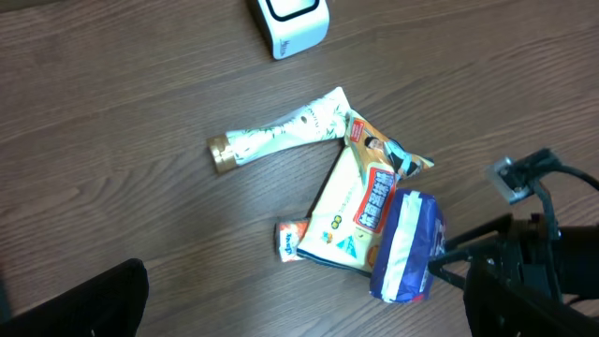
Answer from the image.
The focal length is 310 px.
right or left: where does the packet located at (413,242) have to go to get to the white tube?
left
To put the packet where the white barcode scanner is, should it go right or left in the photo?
left
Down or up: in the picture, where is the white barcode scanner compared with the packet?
up
